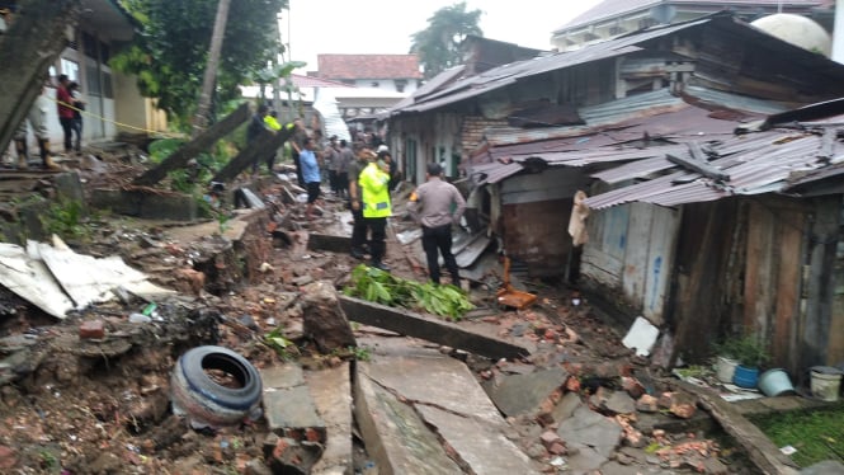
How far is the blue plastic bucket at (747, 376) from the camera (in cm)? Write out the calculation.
Opposite edges: (733, 374), (758, 380)
Actual span ≈ 25.4 cm
Span in the image = √((758 - 733)² + (380 - 374)²) = 26 px
Focal length ≈ 600 px
Depth = focal length × actual span / span in the image = 600 × 25.4 / 26 = 586.2 cm
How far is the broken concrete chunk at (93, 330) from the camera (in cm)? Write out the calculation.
Opposite edges: (78, 329), (105, 329)
Actual span ≈ 17.9 cm
Span in the image = 105 - 78 = 27 px
Depth = focal length × actual span / span in the image = 600 × 17.9 / 27 = 397.8 cm
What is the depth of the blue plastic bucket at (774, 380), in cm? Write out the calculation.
Opposite edges: (758, 386), (793, 386)
Actual span ≈ 33.1 cm
Span in the image = 793 - 758 = 35 px
Depth = focal length × actual span / span in the image = 600 × 33.1 / 35 = 567.4 cm
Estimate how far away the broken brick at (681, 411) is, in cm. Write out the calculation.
Opposite edges: (668, 408), (695, 412)
Actual span ≈ 25.1 cm
Span in the image = √((695 - 668)² + (412 - 408)²) = 27 px
Depth = focal length × actual span / span in the image = 600 × 25.1 / 27 = 557.8 cm
